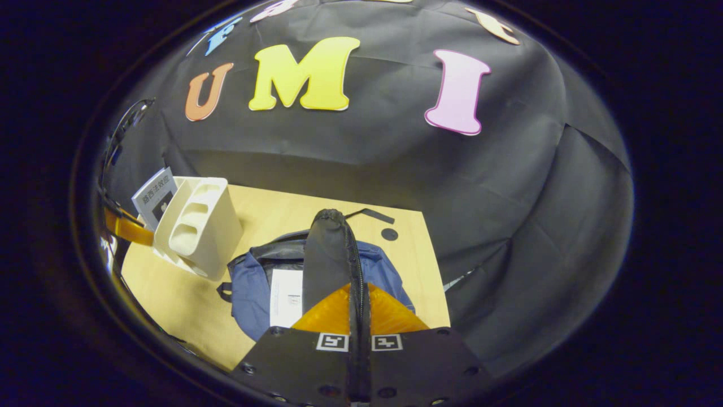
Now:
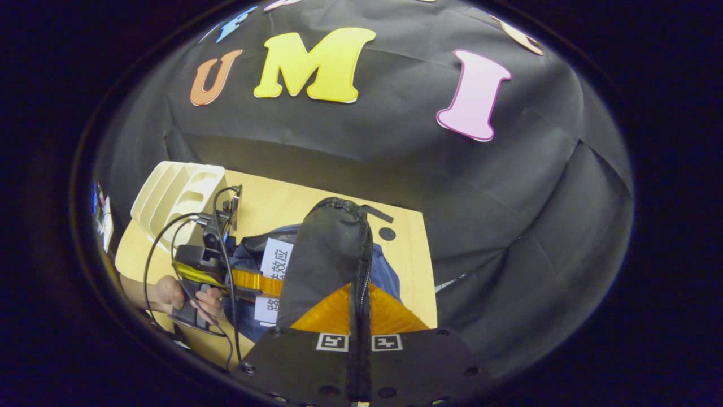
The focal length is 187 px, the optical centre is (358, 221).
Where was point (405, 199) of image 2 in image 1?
[404, 199]
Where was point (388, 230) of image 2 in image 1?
[391, 231]
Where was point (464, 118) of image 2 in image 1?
[451, 115]
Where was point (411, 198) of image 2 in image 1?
[409, 198]
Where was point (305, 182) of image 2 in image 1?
[305, 190]
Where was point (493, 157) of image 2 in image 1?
[484, 150]
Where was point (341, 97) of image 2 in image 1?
[333, 105]
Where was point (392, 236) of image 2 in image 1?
[394, 236]
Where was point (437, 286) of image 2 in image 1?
[446, 284]
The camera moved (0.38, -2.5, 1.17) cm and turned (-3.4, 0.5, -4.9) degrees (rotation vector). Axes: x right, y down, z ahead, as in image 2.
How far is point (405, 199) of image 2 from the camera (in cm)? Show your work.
Same point in image 1: (404, 199)
Lens distortion: small
Without the rotation = (404, 199) rotated by (3.4, -0.5, 4.9) degrees = (405, 192)
Shift in y = 192 - 199 = -7 px, too small to triangulate
Depth: about 63.2 cm
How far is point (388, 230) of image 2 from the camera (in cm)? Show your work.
Same point in image 1: (391, 231)
Lens distortion: small
Without the rotation = (391, 231) rotated by (3.4, -0.5, 4.9) degrees = (389, 223)
Shift in y = 223 - 230 = -7 px, too small to triangulate
Depth: about 58.5 cm
